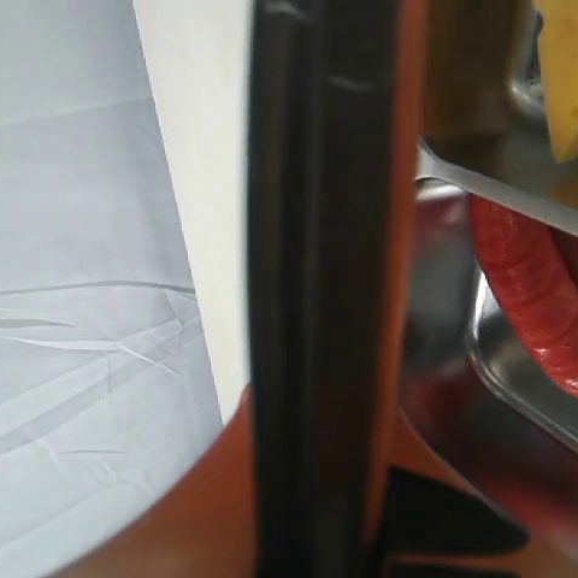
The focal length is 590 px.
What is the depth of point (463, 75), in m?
0.20
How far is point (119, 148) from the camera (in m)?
0.59
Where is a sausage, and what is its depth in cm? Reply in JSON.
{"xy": [559, 330], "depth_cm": 20.7}
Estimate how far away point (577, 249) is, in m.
0.22
